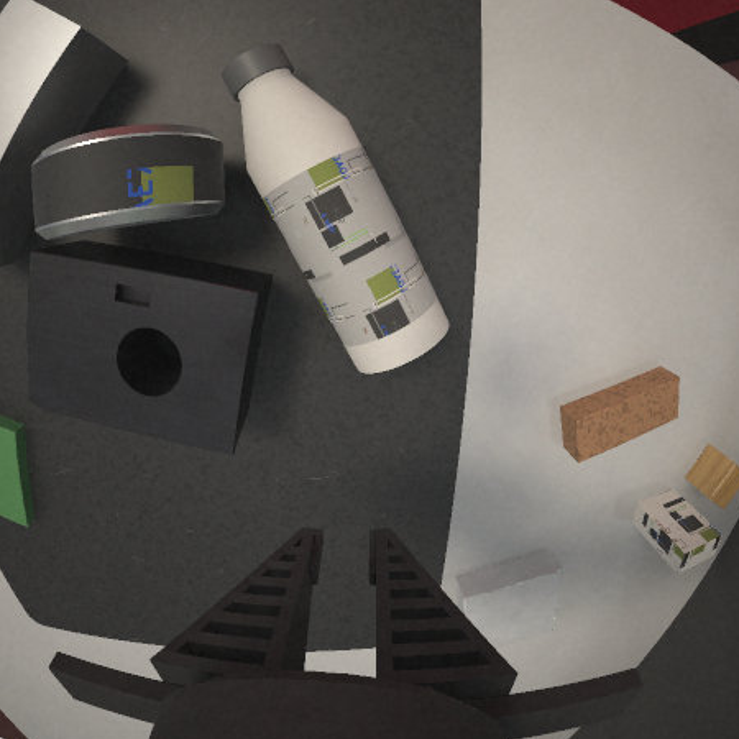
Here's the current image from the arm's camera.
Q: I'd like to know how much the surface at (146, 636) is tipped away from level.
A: 2 degrees
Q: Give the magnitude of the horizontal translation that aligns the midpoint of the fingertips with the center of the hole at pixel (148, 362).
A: 89 millimeters
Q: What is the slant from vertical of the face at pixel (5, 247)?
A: 0 degrees
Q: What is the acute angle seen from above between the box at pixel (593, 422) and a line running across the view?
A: 16 degrees
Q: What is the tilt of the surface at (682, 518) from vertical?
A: 0 degrees
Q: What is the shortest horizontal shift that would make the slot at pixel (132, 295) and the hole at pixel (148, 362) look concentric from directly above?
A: 30 millimeters
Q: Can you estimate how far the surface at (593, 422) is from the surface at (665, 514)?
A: 137 millimeters
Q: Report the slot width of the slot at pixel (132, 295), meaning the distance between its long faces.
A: 8 millimeters
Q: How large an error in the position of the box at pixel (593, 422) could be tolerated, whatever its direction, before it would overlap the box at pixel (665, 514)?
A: 89 millimeters
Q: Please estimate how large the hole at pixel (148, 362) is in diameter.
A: 32 millimeters
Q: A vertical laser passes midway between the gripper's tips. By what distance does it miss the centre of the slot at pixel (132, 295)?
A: 107 millimeters
